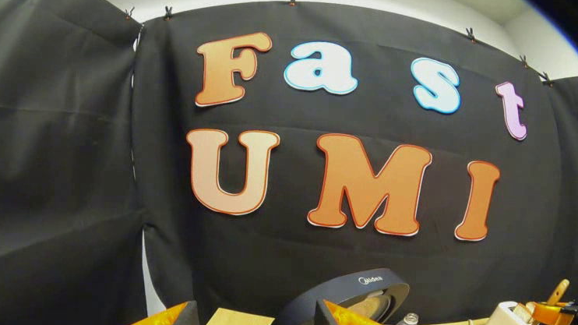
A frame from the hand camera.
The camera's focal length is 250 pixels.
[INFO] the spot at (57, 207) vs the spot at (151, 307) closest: spot at (57, 207)
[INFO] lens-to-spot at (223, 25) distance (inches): 32.6
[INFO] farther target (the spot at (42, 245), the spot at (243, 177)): spot at (243, 177)
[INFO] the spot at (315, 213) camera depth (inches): 28.6
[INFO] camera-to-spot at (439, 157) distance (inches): 27.6
